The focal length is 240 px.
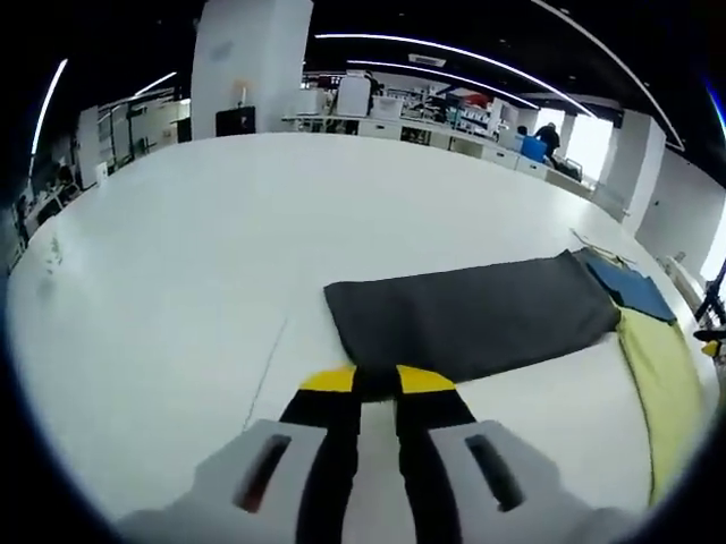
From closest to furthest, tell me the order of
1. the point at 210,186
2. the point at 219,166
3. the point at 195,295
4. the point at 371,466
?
the point at 371,466 < the point at 195,295 < the point at 210,186 < the point at 219,166

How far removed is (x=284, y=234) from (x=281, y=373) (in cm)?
16.7

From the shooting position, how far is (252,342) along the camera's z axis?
5.40 inches

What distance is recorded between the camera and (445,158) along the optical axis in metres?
0.692

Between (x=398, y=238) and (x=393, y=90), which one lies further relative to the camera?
(x=393, y=90)

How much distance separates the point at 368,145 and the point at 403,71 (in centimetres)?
602.4

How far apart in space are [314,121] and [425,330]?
252.6 cm

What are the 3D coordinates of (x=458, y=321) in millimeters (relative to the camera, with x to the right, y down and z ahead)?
(64, 41, 170)

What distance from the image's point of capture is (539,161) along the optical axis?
1928 mm

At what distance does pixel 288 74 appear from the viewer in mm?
1837

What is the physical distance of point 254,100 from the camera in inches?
67.31

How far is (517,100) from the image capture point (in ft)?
14.527

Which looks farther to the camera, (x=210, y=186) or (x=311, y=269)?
(x=210, y=186)

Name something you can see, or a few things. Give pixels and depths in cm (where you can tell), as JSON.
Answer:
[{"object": "pale yellow sheet", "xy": [664, 380]}, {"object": "long dark grey cloth", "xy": [470, 317], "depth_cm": 17.3}, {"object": "blue garment", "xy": [636, 291]}, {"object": "white table", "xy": [169, 261], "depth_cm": 18.5}, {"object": "white pillar", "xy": [250, 68]}]

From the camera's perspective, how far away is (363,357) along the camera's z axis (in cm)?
13.9

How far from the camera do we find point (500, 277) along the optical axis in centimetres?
21.4

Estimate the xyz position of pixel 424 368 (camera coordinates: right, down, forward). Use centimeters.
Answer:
(3.1, 6.3, 13.6)

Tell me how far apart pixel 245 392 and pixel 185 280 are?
13.1 cm
